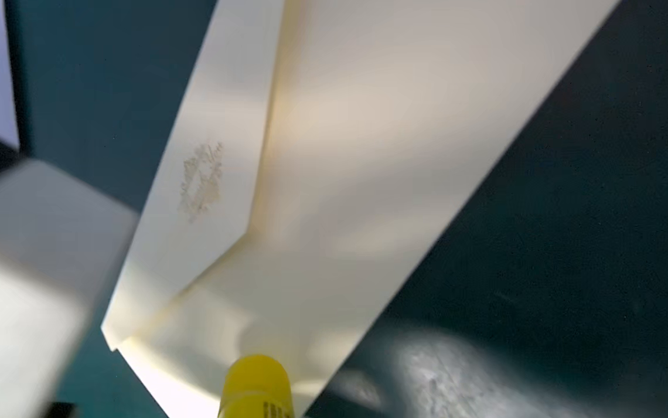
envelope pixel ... (381, 127)
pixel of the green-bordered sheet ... not in frame
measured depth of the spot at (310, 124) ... 0.141 meters
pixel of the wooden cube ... not found
